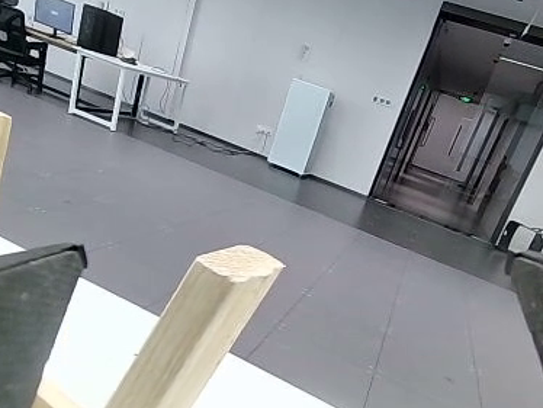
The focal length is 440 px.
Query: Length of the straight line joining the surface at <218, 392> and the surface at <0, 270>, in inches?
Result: 14.9
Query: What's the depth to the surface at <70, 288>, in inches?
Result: 3.6
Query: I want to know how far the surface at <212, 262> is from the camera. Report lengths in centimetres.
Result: 14.5
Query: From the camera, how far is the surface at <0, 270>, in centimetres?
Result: 7.0
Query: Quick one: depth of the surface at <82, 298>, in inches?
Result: 19.4
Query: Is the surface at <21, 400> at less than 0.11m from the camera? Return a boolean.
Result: True
